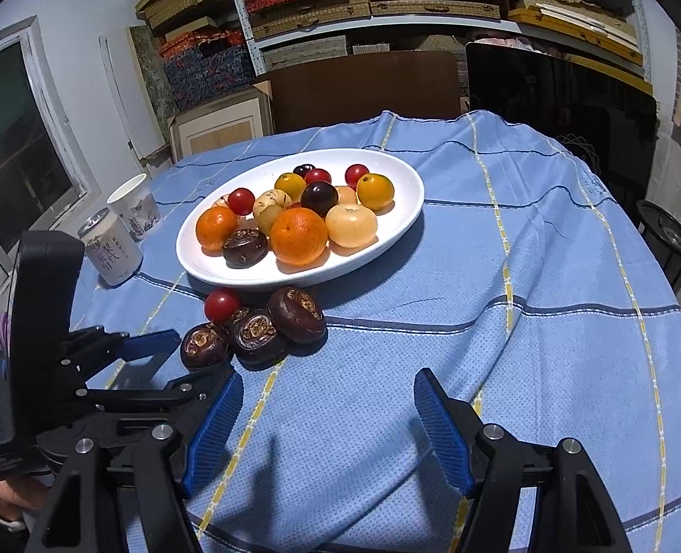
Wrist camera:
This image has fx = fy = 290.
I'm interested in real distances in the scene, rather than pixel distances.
A straight line from the spot at pixel <517, 164> to the spot at pixel <476, 464> would be forty-one centimetres long.
Of the spot at pixel <263, 98> and the spot at pixel <94, 228>, the one nearer the lens is the spot at pixel <94, 228>.
The distance from the camera to the spot at pixel <259, 402> is seventeen centimetres.
